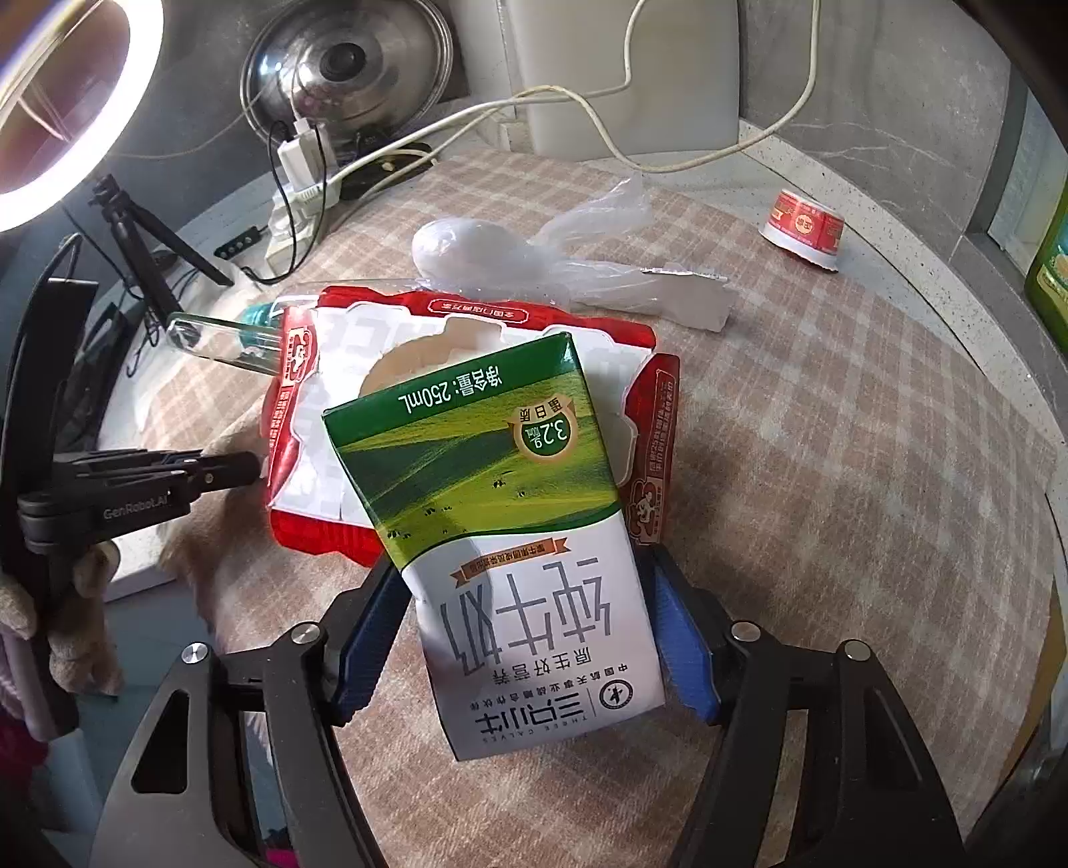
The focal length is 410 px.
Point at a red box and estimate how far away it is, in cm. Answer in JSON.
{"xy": [640, 427], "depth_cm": 13.6}
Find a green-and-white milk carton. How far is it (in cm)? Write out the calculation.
Pixel: (506, 527)
Edge pixels: (407, 588), (622, 513)
Span in the image = sqrt((622 - 407)**2 + (588 - 513)**2) = 228 px
True span ~ 5.5 cm
Depth = focal length * true span / span in the image = 410 * 5.5 / 228 = 9.9 cm
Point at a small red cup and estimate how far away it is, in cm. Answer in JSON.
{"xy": [805, 226], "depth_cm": 21.5}
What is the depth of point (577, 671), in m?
0.094
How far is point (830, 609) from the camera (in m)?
0.123
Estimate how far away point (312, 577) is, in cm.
16.8
